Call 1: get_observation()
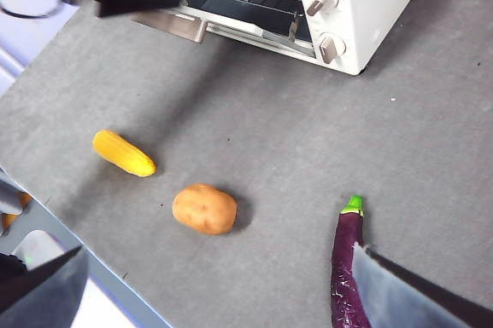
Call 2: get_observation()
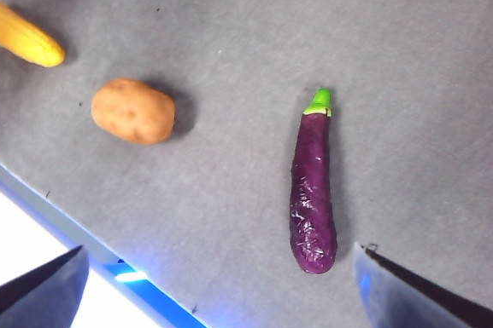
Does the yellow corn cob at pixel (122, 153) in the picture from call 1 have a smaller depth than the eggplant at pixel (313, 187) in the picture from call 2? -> No.
